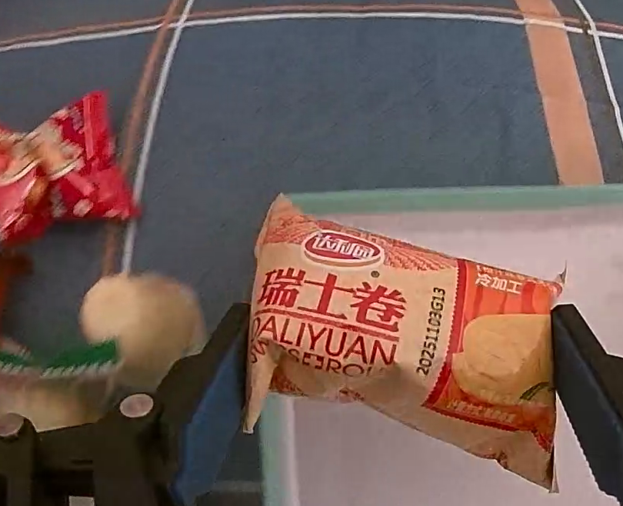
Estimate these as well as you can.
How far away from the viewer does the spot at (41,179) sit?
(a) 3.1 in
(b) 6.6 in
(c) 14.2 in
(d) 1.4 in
(b)
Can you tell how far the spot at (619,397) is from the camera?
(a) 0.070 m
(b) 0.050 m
(a)
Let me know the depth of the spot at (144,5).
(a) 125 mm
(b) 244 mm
(b)
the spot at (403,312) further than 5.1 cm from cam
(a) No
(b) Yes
(b)
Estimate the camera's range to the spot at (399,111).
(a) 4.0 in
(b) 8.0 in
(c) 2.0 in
(b)
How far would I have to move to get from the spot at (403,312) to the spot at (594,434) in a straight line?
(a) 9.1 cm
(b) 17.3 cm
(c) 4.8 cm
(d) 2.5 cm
(c)
